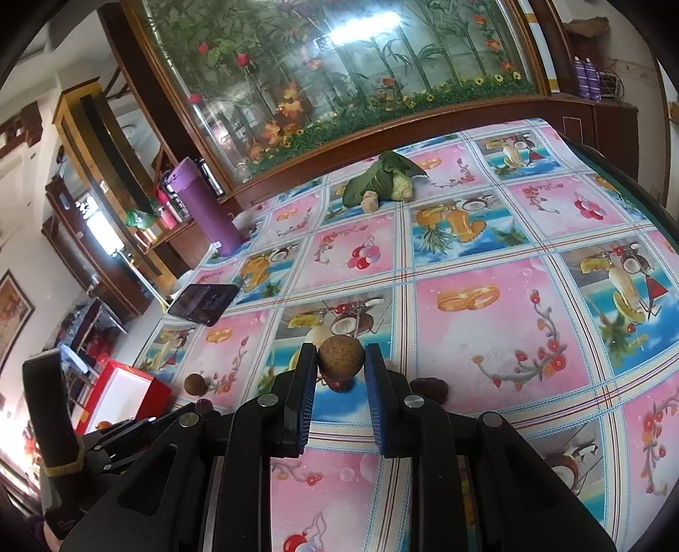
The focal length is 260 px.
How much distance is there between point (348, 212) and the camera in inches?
16.13

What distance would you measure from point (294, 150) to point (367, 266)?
1.17 meters

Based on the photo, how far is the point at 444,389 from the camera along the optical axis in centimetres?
14.1

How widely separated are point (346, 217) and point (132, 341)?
3.42 metres

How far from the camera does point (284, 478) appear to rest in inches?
5.69

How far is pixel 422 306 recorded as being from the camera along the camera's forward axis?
8.30 inches

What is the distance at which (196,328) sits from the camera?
1.159 feet

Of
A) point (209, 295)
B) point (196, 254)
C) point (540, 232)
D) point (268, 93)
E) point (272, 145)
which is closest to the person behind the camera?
point (540, 232)

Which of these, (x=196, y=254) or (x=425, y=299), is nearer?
(x=425, y=299)

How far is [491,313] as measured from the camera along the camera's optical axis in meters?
0.17

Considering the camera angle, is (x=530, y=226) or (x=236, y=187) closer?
(x=530, y=226)

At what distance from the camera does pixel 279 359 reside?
0.778 feet

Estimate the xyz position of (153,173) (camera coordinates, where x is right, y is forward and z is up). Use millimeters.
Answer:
(-1559, 1659, 936)

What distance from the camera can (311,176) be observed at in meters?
1.24

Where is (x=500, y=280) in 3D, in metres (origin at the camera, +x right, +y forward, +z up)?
(0.138, 0.190, 0.002)

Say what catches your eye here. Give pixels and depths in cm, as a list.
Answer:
- round brown longan [340, 360]: 11.4 cm

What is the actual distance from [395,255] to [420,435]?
0.23 metres

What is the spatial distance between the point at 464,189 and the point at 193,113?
5.086 feet
